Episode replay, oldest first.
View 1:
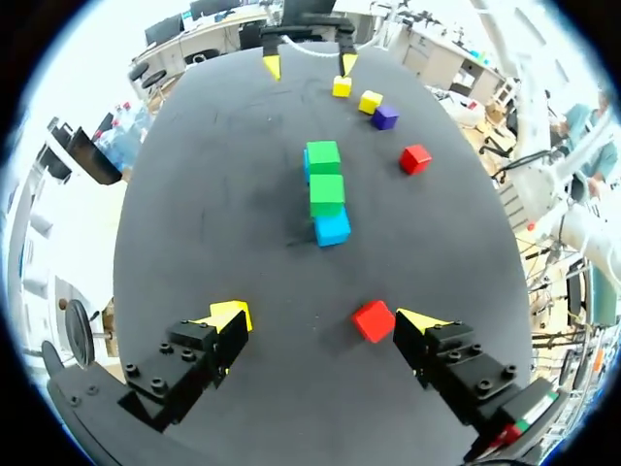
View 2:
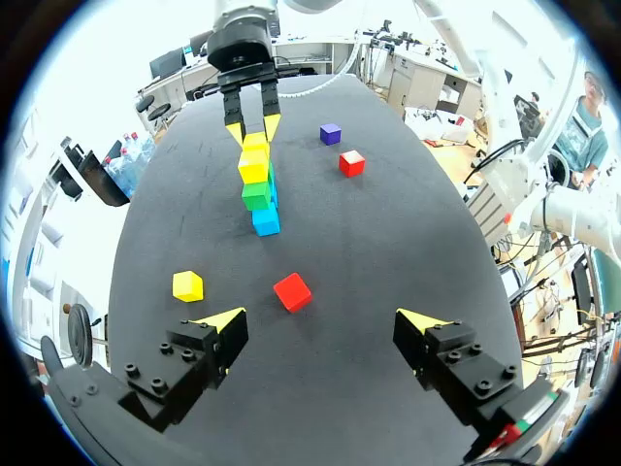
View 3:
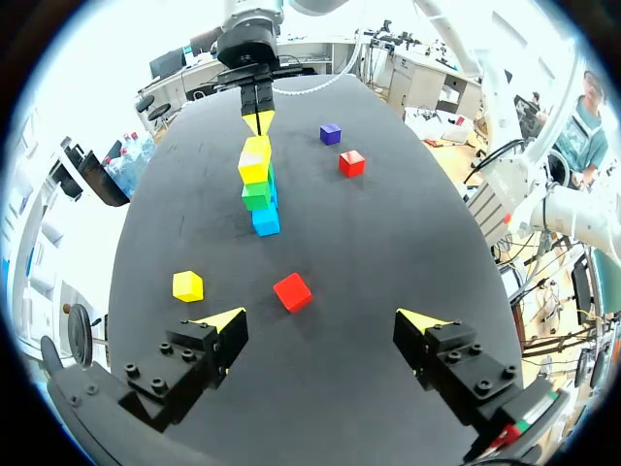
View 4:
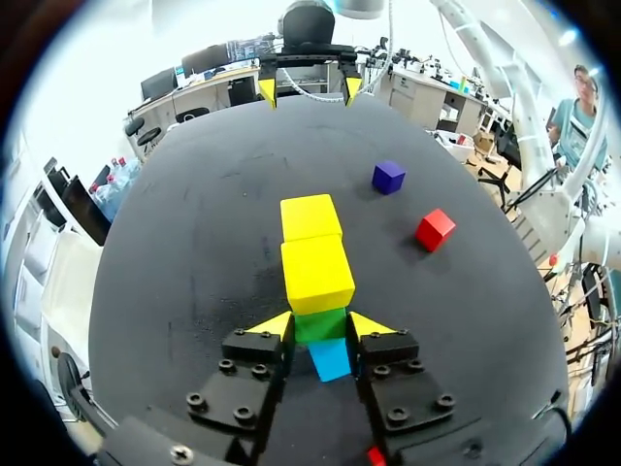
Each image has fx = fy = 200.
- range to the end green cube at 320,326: 0.104 m
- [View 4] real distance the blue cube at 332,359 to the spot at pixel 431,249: 0.157 m
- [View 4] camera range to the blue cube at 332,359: 0.116 m
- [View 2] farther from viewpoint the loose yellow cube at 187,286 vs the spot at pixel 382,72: the spot at pixel 382,72
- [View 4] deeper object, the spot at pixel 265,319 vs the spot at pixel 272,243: the spot at pixel 272,243
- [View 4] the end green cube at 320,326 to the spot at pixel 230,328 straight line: 0.099 m
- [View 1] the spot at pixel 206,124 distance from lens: 0.284 m
